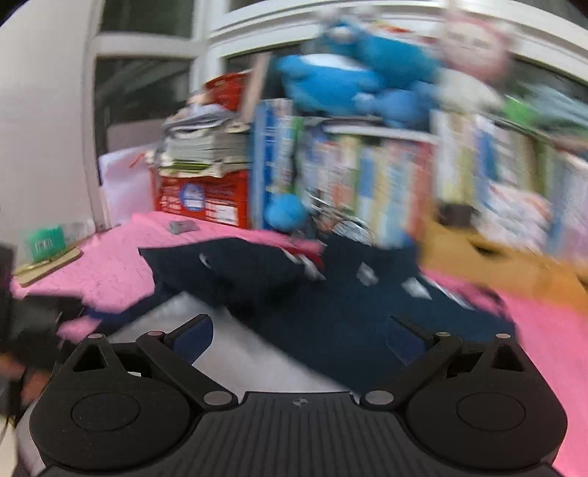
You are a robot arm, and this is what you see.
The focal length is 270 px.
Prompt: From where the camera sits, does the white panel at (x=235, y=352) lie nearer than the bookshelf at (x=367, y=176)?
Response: Yes.

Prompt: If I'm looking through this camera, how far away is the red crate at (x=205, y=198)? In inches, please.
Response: 25.1 inches.

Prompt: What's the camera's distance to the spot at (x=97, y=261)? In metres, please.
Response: 0.468 metres.

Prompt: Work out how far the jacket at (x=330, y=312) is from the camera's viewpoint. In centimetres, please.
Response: 33.0 centimetres.

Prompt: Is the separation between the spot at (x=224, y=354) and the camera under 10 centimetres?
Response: No.

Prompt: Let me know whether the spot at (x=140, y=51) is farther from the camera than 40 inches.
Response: No.

